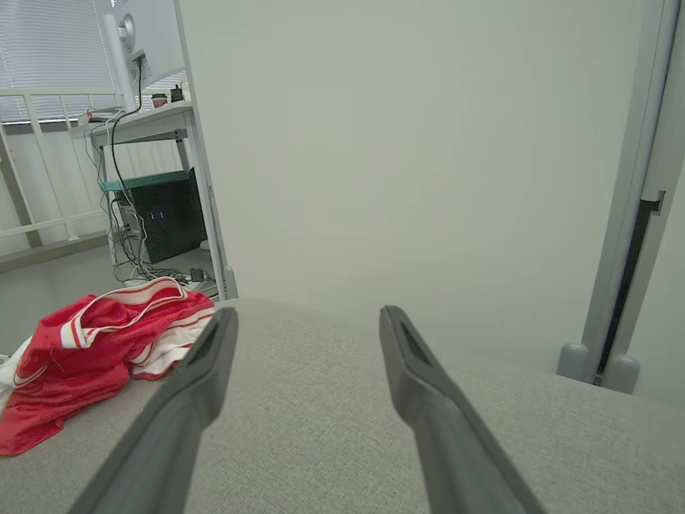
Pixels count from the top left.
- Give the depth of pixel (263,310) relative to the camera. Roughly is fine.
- Maybe 54 cm.
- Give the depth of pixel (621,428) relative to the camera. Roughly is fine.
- Maybe 29 cm.
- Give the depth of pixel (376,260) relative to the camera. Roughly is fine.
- Maybe 81 cm.
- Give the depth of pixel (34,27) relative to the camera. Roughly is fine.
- Maybe 227 cm.
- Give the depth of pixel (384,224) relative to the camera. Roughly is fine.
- Maybe 77 cm.
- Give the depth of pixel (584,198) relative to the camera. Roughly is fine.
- Maybe 57 cm.
